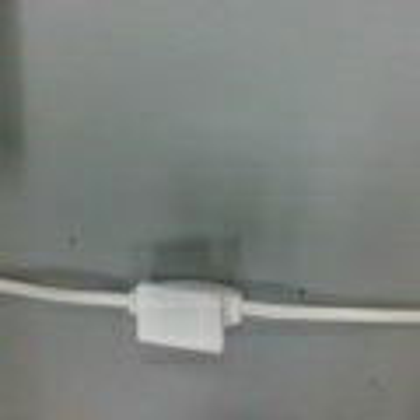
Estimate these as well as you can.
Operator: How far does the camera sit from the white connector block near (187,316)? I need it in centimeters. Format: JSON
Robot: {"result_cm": 25.8}
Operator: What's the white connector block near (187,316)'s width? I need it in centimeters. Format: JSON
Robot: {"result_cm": 3.3}
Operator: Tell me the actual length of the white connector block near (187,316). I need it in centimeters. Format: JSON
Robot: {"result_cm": 5.0}
